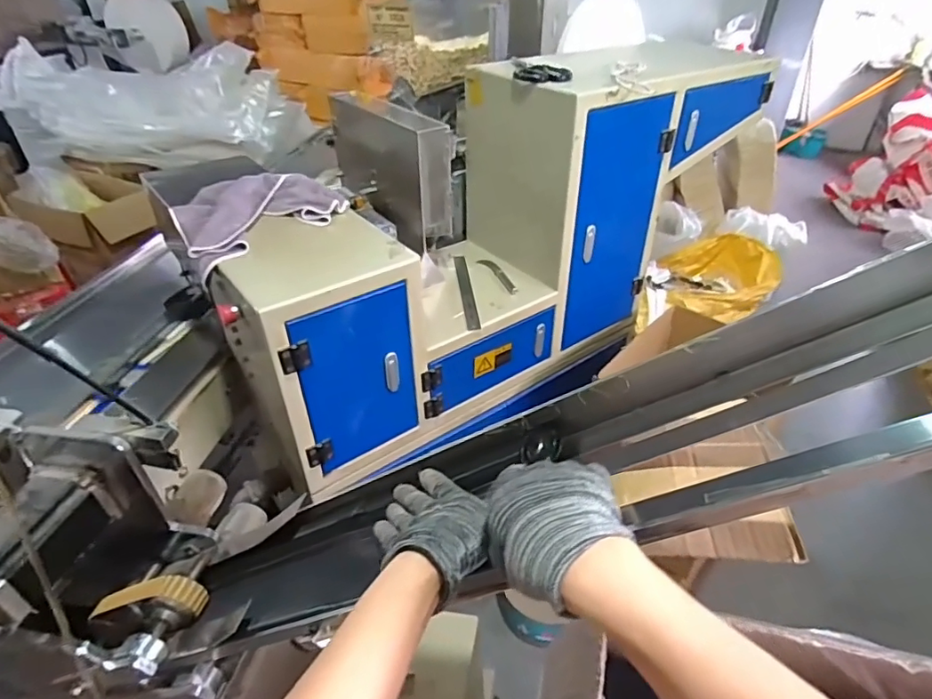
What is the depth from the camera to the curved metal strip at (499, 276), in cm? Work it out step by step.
Edge pixels: (480, 259), (516, 292)
Actual span across the line of sight ≈ 11.8 cm
Span in pixels = √((516 − 480)² + (292 − 259)²) = 49 px
Focal length ≈ 540 px
Depth = focal length × actual span ÷ span in pixels = 540 × 11.8 ÷ 49 = 130.0 cm
